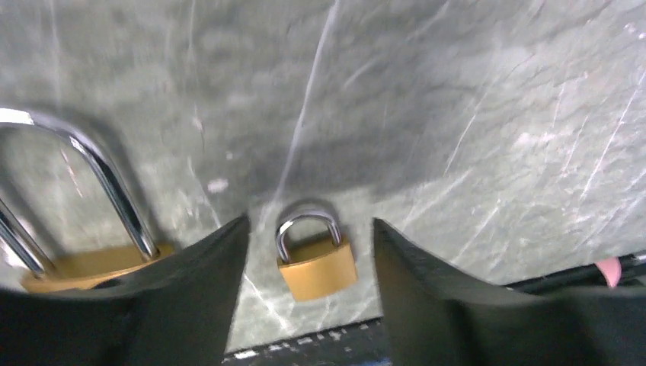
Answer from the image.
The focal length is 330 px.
Left or right: in which direction does the large brass padlock located at (77, 271) need to move to be horizontally centred, with the camera kept still?
right
Going by the image alone, is the small brass padlock located at (317, 267) on the right or the left of the large brass padlock located at (77, 271)?
right
